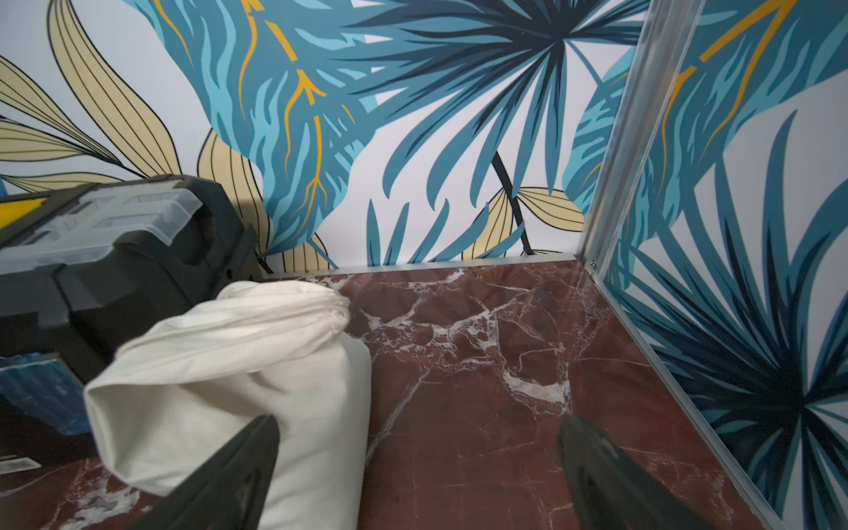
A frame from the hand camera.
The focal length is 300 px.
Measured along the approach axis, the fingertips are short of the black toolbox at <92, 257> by 11.8 cm.
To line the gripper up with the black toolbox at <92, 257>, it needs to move 22.4 cm to the left.
